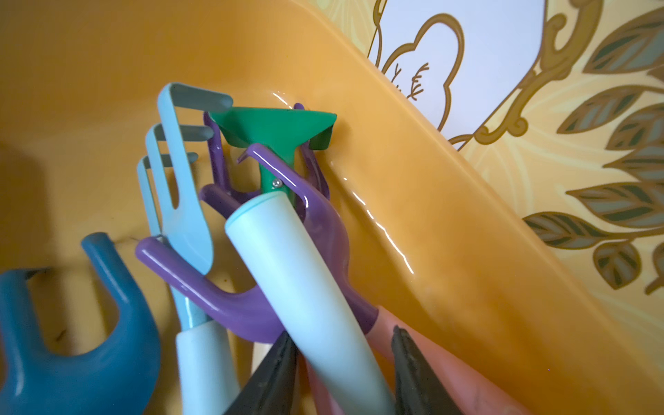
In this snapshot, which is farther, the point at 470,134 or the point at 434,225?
the point at 470,134

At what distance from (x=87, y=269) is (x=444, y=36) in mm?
267

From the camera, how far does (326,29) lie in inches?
6.21

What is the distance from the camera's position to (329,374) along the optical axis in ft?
0.248

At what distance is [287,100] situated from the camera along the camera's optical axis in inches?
8.00

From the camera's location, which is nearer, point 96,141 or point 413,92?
point 96,141

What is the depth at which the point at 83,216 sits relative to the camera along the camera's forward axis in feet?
0.437

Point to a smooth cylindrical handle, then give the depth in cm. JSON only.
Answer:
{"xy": [305, 287], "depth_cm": 7.7}

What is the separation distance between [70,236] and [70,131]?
0.069 metres

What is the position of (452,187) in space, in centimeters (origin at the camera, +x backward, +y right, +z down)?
(-13.6, 6.6, -1.2)

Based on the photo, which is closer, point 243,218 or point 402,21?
point 243,218

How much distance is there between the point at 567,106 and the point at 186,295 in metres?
0.230

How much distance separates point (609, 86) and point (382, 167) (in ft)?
0.432

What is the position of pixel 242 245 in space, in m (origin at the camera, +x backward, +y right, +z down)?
(-0.079, -0.032, 0.011)

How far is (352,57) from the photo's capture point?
0.502 ft

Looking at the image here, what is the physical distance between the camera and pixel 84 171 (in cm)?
14.4

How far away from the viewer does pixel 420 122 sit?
139 millimetres

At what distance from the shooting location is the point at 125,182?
14.7 centimetres
